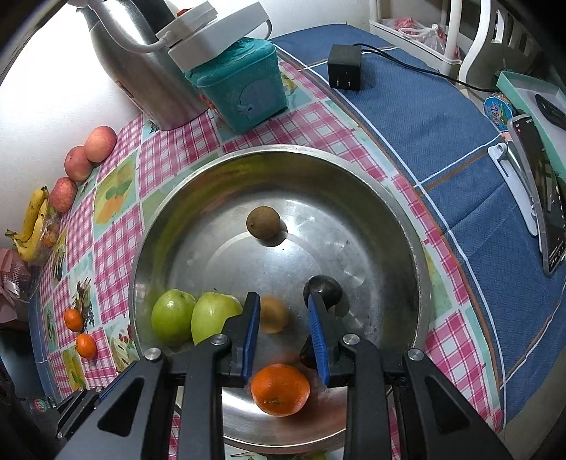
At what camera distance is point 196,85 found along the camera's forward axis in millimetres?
142

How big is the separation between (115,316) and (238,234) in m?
0.19

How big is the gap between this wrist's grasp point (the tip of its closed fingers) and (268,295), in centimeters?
3.4

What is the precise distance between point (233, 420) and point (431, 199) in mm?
240

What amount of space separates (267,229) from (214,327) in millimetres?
77

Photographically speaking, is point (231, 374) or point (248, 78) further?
point (248, 78)

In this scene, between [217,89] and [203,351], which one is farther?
[217,89]

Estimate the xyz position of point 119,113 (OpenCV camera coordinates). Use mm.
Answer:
(-323, -258, 282)

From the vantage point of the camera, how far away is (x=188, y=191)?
0.17 metres

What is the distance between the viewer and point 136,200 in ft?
0.74

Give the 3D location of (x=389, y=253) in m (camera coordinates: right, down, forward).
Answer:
(0.071, 0.006, 0.131)

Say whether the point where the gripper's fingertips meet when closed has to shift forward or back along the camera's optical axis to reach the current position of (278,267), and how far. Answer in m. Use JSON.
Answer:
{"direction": "forward", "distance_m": 0.036}

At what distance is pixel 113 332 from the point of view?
0.620 ft

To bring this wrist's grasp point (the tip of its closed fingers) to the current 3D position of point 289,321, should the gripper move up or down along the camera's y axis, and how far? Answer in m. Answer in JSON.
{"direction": "down", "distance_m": 0.020}

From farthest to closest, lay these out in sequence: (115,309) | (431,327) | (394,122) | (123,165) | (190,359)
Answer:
(123,165)
(115,309)
(394,122)
(431,327)
(190,359)

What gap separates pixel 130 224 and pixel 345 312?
254 millimetres

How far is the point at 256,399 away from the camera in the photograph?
0.376 ft

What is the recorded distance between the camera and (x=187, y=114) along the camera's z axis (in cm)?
23.4

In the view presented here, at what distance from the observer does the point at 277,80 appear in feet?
0.55

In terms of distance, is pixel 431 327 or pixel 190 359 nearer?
pixel 190 359

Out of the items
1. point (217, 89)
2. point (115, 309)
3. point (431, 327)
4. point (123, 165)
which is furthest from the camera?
point (123, 165)

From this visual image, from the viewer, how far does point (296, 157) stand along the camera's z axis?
0.496ft

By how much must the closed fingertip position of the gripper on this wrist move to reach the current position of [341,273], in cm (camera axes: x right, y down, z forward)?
(4.2, -1.5, 2.3)

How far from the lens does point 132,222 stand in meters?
0.22

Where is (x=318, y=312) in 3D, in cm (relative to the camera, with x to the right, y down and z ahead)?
(1.7, 3.2, 9.6)

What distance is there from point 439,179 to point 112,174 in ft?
1.44

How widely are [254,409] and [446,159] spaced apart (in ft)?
0.91
